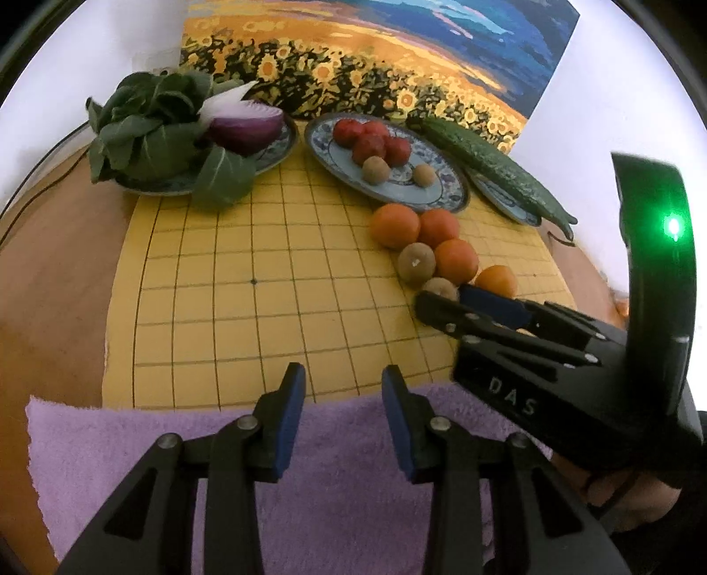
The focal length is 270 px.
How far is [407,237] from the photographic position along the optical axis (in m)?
0.18

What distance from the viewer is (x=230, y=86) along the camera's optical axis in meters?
0.18

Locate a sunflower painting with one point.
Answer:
(354, 58)

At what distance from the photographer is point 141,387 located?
104 millimetres

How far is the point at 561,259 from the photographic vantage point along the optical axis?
1.018 ft

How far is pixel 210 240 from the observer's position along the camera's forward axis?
156mm

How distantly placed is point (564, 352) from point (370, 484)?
0.10m

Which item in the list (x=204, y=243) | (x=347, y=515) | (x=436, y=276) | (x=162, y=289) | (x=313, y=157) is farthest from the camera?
(x=313, y=157)

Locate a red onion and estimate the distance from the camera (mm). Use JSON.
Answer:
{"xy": [245, 126], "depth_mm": 147}

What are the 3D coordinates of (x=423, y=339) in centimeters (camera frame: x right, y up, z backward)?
(5.2, -2.4, -16.5)

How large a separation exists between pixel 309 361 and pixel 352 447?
5.0 centimetres

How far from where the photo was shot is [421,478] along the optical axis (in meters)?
0.06

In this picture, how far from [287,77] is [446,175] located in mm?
213

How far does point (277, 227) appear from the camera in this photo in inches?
6.89

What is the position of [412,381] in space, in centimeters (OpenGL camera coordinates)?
(4.2, -4.6, -14.9)

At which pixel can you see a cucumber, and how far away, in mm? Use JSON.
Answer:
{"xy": [491, 168], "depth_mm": 269}

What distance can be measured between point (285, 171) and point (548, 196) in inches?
14.34

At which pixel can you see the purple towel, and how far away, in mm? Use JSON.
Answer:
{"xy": [132, 442], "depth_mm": 86}

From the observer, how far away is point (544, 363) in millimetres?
74

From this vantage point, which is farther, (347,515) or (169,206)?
(169,206)

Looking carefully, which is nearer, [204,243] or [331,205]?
[204,243]
